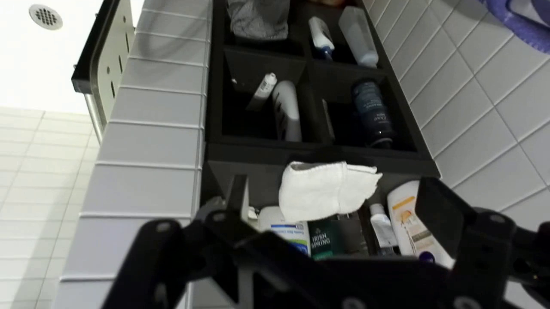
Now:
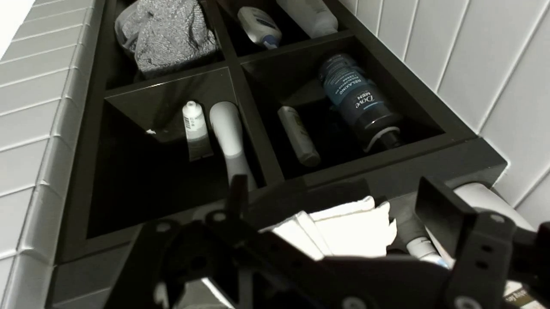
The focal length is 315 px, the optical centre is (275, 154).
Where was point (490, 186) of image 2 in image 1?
hidden
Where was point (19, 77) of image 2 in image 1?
[171, 11]
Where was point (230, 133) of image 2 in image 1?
[293, 104]
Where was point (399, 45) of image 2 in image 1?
[411, 93]
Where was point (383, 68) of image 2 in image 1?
[397, 103]
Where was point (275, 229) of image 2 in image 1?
[328, 166]
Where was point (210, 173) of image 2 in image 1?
[257, 123]
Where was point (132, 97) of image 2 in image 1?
[240, 56]
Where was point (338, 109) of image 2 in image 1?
[360, 116]
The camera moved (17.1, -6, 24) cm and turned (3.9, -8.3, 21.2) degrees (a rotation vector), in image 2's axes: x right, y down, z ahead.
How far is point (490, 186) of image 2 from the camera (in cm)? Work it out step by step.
Match in image 1: hidden, so can't triangulate
Depth ≈ 33.2 cm
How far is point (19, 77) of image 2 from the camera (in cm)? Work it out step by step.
Match in image 1: (171, 11)
Lens distortion: small
Corrected for the turn = (171, 11) rotated by (-3.9, 8.3, -21.2) degrees = (183, 77)
Parallax in x = 183 - 19 = 164 px
Pixels from centre = 183 - 275 = -92 px
Depth = (focal length * move right - pixels from centre * move ahead) / parallax = (315 * 17.1 - (-92) * 24) / 164 = (5386.5 - (-2208)) / 164 = 7594.5 / 164 = 46.3 cm
